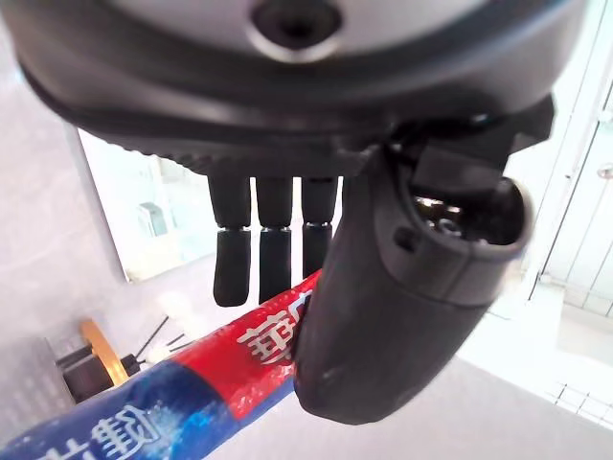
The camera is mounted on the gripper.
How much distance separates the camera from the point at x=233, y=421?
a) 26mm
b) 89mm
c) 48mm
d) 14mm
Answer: b)
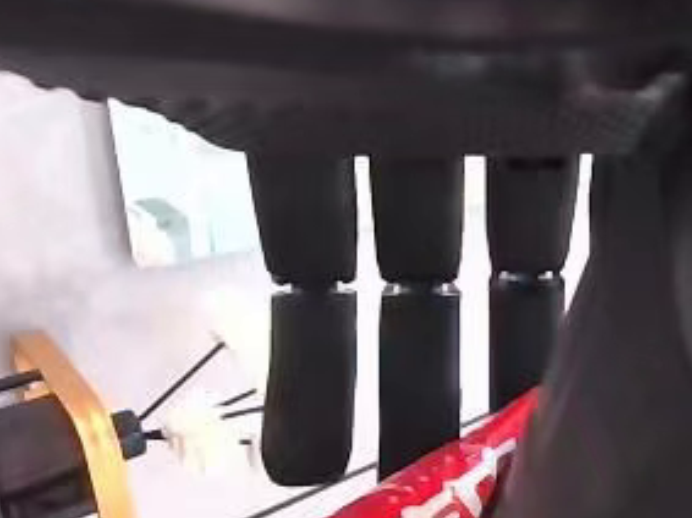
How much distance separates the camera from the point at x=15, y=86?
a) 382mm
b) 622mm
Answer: a)
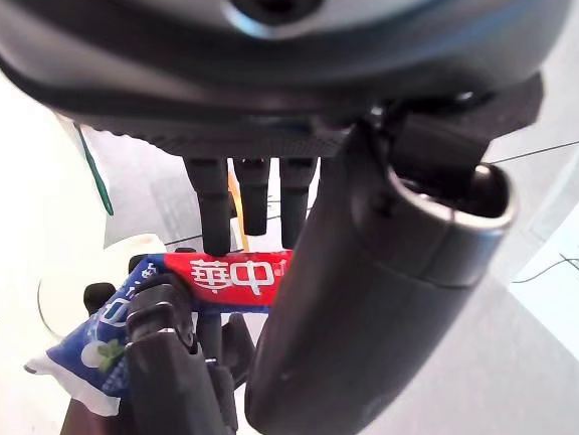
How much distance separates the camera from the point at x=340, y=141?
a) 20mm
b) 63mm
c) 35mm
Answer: b)
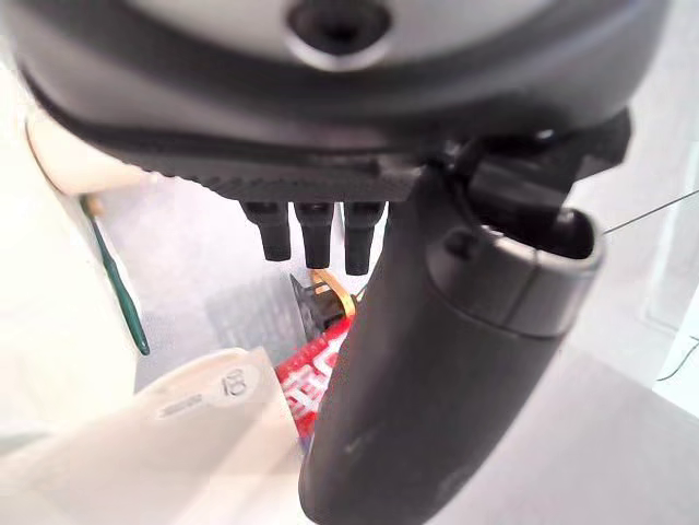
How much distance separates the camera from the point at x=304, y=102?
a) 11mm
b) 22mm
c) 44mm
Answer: c)
